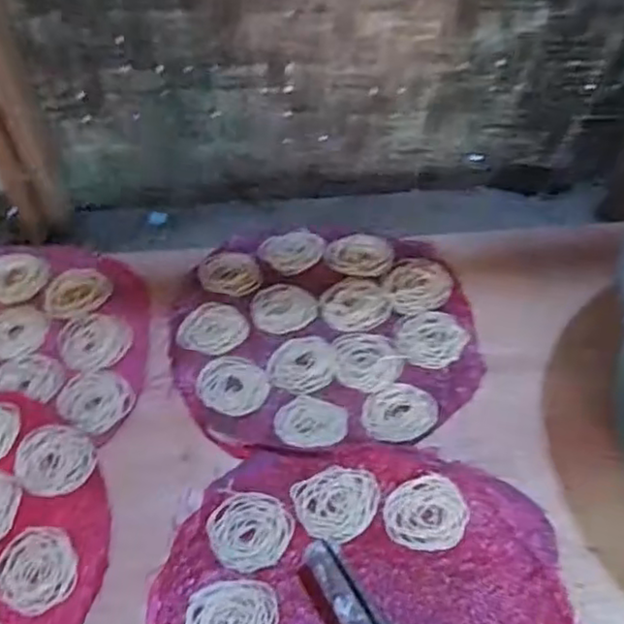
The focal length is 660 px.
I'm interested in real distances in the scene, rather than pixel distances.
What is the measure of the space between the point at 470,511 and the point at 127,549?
0.34 meters

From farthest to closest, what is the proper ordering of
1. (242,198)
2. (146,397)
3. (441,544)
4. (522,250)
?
(242,198), (522,250), (146,397), (441,544)

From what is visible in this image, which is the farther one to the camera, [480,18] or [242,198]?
[242,198]

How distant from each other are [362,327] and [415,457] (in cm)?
18.1

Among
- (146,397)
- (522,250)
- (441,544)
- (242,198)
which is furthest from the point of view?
(242,198)

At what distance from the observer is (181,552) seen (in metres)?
0.60

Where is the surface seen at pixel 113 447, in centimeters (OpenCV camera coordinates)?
(-21.4, 14.6, 68.4)

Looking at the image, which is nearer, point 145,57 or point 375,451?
point 375,451

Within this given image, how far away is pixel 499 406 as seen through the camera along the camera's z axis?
0.74 meters

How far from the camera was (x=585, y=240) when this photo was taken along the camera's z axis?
0.83 metres

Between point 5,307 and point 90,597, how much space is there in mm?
396

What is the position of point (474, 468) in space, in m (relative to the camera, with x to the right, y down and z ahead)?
(0.165, 0.162, 0.668)

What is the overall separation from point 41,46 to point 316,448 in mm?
610

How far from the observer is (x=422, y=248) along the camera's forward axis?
0.87m

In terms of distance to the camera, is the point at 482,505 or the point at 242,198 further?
the point at 242,198

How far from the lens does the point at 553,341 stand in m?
0.77

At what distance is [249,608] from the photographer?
22.62 inches

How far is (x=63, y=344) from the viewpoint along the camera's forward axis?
764mm

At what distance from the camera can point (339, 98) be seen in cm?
95.2

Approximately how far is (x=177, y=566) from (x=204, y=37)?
0.65m

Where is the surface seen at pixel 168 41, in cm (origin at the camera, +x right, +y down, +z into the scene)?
(-18.3, -33.3, 87.6)

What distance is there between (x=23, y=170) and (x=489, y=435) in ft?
2.23

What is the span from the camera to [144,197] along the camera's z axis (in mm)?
1031
